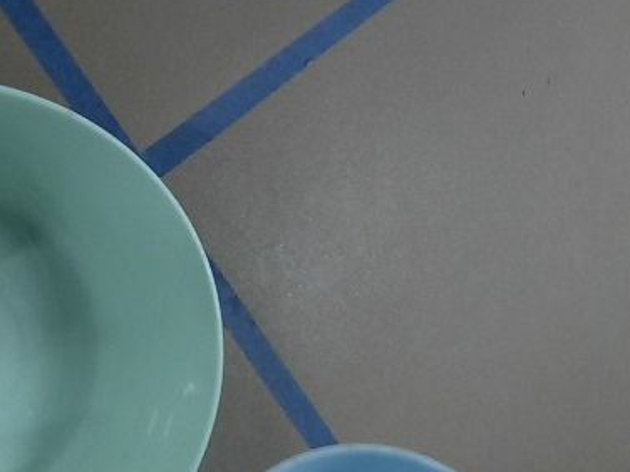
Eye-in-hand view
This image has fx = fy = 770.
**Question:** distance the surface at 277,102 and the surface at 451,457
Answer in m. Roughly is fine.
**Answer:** 0.15 metres

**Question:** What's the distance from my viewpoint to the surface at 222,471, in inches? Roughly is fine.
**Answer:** 10 inches

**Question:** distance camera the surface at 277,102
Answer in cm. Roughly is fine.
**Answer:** 28 centimetres

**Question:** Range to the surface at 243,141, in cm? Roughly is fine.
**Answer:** 26 centimetres

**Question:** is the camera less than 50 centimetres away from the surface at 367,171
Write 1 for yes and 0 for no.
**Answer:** 1

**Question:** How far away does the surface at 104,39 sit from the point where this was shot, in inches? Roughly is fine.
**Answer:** 9 inches

